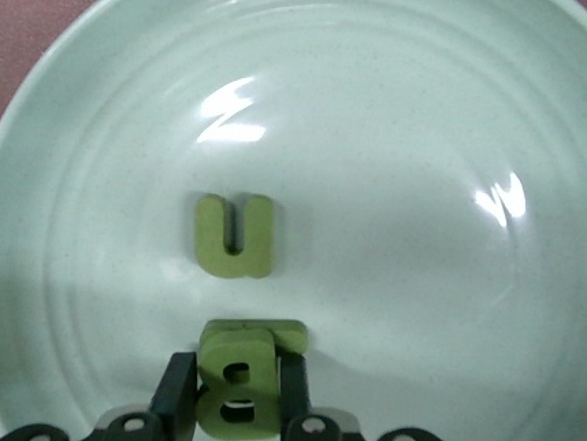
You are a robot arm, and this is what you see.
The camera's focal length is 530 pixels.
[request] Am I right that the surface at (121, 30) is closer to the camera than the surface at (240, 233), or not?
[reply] Yes
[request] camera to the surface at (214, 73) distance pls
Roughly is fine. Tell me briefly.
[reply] About 15 cm.
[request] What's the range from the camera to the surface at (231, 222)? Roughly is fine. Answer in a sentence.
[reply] Its depth is about 16 cm.
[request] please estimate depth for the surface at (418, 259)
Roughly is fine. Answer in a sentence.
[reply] It's roughly 16 cm from the lens.
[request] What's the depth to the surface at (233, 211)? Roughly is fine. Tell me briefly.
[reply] 16 cm or so.
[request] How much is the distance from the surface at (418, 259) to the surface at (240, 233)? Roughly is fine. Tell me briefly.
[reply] Roughly 6 cm.
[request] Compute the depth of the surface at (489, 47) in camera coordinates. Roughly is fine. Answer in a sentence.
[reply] I'd estimate 15 cm.
